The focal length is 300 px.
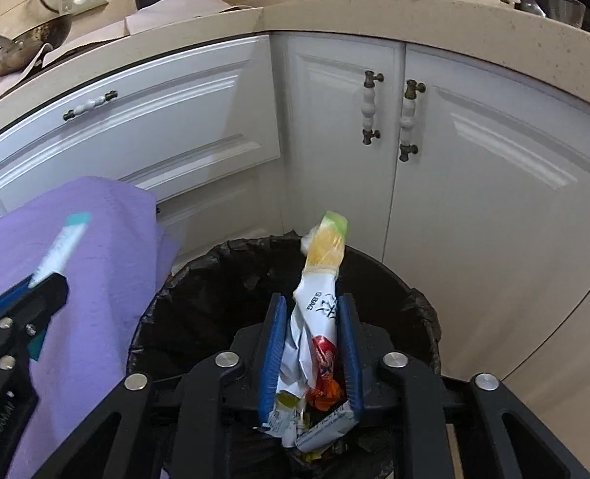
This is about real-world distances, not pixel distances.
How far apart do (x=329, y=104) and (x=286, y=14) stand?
20.5 cm

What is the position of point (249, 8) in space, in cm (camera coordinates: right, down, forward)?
(-10.8, -50.2, 50.8)

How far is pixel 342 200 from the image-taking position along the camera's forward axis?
2.063 feet

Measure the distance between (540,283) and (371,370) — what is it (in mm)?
340

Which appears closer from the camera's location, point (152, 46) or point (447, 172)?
point (447, 172)

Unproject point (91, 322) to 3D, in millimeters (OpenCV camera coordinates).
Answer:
(-142, 59, 168)

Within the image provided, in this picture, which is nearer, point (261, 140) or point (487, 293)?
point (487, 293)

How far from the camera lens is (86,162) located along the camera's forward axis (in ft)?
1.606

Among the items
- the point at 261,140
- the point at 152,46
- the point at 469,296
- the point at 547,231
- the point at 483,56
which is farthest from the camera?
the point at 261,140

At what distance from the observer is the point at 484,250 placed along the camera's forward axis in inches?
13.58

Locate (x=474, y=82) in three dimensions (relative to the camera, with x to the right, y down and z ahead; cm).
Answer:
(19.5, -17.1, 25.2)

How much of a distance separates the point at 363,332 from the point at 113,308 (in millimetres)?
196

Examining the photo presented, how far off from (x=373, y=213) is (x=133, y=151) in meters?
0.500

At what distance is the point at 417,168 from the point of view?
0.400m

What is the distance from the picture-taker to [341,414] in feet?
0.902

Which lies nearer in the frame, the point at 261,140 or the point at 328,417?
the point at 328,417

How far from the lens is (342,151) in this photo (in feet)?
1.801

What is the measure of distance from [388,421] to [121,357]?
7.32 inches

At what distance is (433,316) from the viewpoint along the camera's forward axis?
0.235 m

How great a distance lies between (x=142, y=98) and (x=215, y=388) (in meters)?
0.591

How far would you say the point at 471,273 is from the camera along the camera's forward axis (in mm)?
381

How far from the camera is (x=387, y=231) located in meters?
0.532

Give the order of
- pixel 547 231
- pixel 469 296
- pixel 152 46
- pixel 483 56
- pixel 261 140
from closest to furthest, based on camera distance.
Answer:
pixel 483 56 < pixel 547 231 < pixel 469 296 < pixel 152 46 < pixel 261 140
